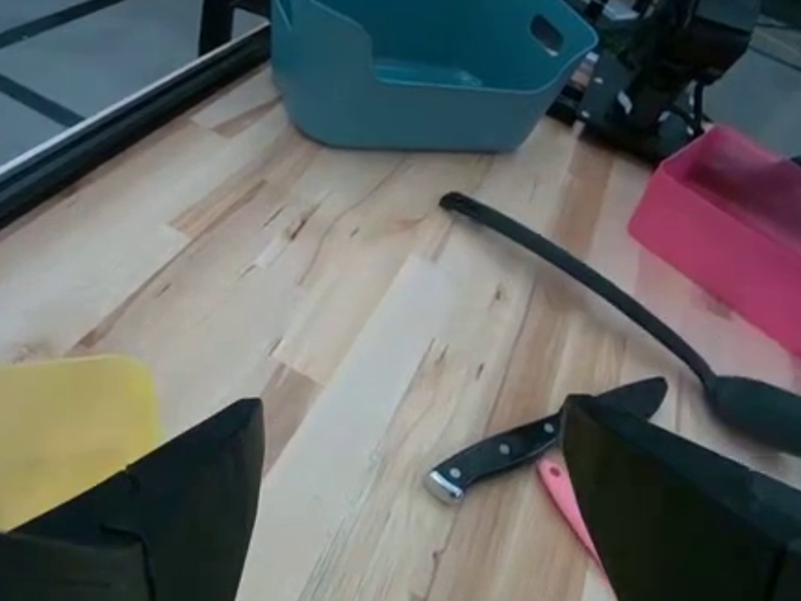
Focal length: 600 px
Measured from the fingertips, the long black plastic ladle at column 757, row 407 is 0.39 metres away.
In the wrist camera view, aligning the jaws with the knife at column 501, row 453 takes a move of 0.07 metres to the right and 0.13 metres down.
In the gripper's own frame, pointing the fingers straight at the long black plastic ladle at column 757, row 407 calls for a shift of 0.25 metres to the right and 0.14 metres down.
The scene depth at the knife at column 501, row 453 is 0.34 metres.
